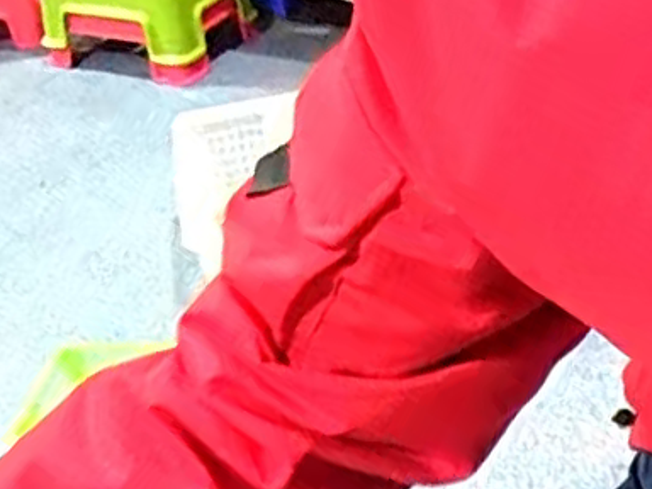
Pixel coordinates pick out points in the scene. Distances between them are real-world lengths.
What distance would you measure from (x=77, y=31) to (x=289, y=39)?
16.19 inches

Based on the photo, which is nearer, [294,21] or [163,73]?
[163,73]

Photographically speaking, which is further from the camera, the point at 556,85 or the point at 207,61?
the point at 207,61

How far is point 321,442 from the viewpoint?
38.2 centimetres

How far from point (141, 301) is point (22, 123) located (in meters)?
0.55

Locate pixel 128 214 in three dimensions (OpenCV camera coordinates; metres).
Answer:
(-0.289, -0.044, 1.398)

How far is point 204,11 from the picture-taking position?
1.72 m

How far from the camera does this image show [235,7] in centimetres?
177.8

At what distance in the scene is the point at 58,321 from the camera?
1.23m

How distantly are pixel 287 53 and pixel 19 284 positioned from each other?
2.698 feet

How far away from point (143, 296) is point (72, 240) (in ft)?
0.59

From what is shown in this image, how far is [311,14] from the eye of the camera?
193.1cm

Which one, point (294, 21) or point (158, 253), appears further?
point (294, 21)

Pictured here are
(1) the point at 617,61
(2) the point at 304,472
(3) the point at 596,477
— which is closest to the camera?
(1) the point at 617,61

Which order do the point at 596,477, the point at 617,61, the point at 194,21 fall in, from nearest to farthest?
1. the point at 617,61
2. the point at 596,477
3. the point at 194,21

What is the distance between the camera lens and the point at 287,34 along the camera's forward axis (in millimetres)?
1891

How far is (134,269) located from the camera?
4.261ft

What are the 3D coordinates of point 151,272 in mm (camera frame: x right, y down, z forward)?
(-235, 37, 1294)

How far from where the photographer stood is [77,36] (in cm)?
179.3

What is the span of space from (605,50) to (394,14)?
0.07 m

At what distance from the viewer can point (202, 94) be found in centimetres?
172.5

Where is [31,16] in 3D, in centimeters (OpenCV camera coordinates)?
(-56.9, -44.1, 182.4)

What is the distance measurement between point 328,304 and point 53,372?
713 millimetres
